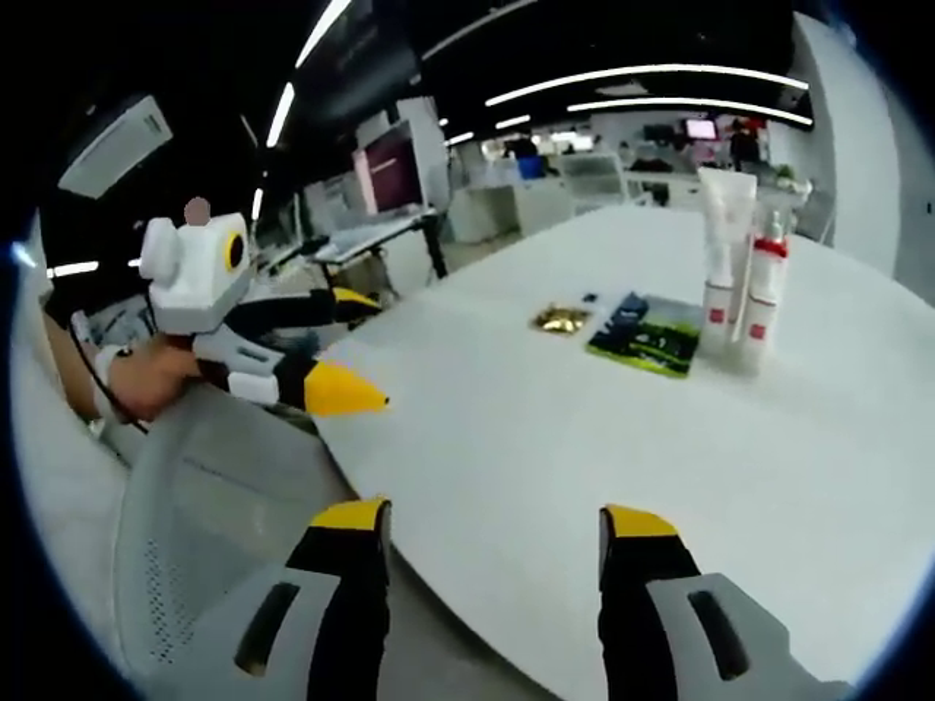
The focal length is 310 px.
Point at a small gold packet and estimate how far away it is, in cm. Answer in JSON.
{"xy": [560, 320], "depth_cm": 37.7}
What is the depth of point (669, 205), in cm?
178.1
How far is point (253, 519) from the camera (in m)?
0.134
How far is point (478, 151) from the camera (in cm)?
407.1
